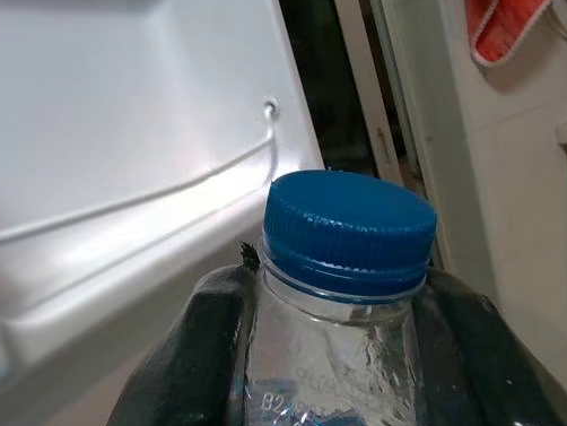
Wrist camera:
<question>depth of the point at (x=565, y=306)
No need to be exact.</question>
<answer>about 0.92 m</answer>
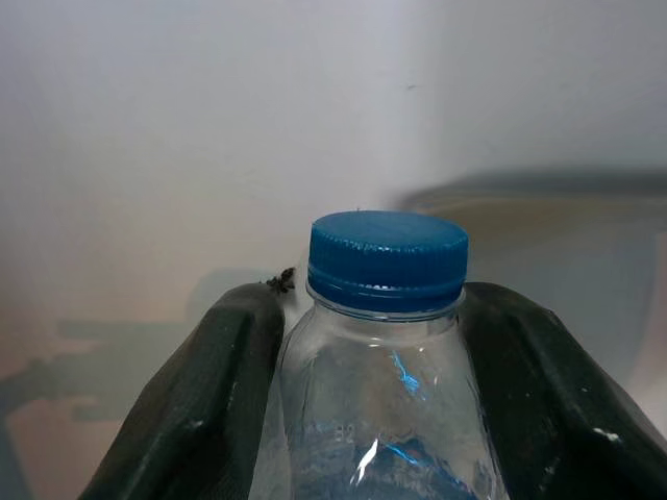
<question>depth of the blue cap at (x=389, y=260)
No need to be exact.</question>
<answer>about 0.07 m</answer>
